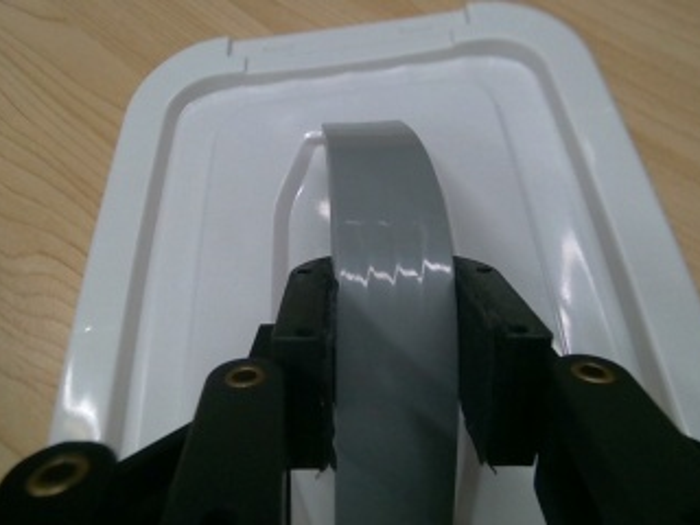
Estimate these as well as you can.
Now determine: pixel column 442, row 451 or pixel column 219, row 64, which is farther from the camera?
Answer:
Pixel column 219, row 64 is more distant.
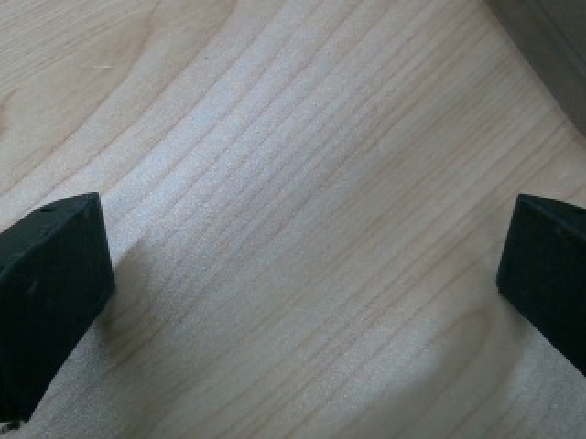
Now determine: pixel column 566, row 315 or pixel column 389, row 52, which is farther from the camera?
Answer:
Pixel column 389, row 52 is more distant.
